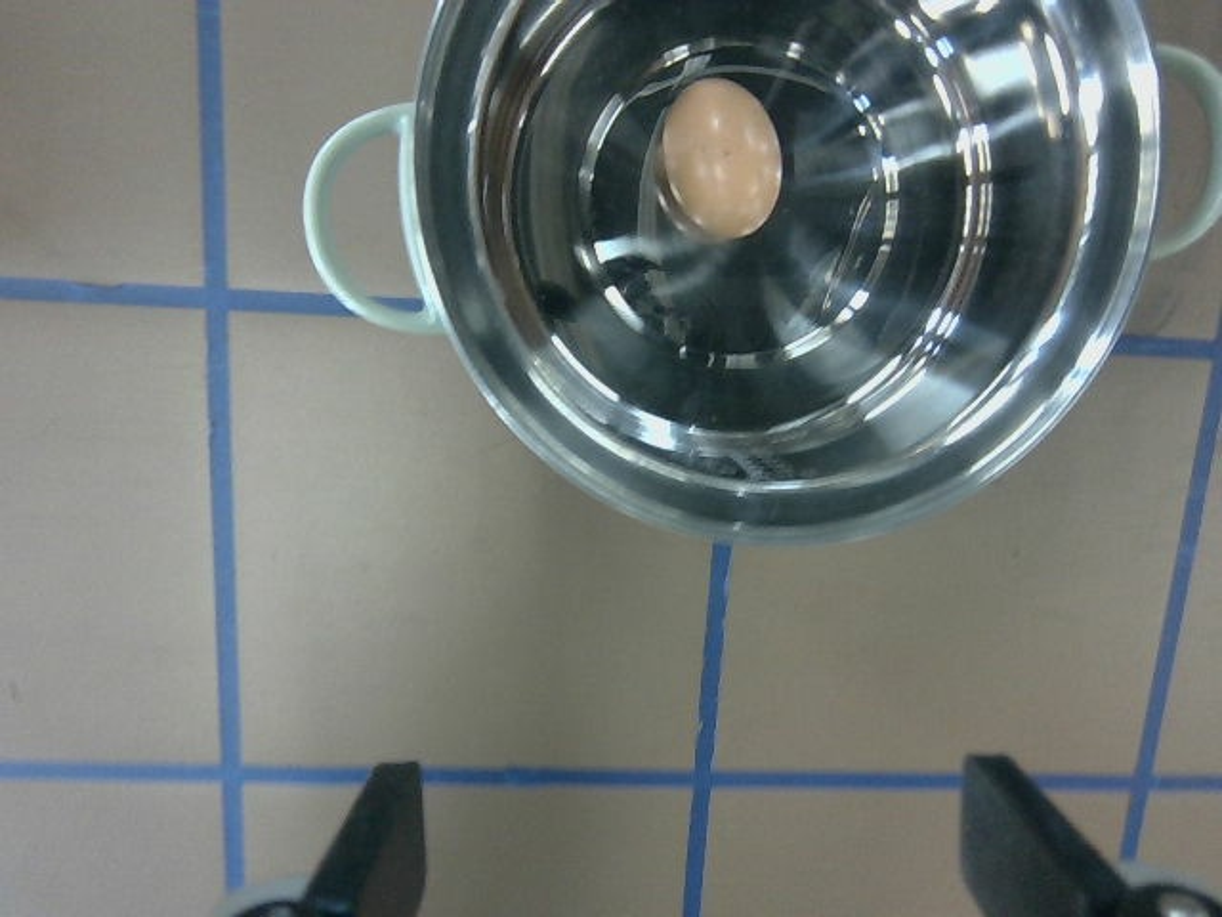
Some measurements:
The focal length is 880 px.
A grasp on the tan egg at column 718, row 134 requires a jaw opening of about 44 millimetres.
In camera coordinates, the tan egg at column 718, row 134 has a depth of 320 millimetres.
